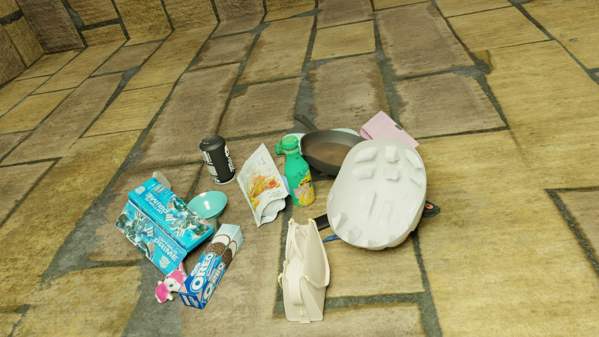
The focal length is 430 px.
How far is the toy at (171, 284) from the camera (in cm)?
104.2
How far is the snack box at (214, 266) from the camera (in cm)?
106.4
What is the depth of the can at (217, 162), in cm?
135.8
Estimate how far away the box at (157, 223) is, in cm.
112.5
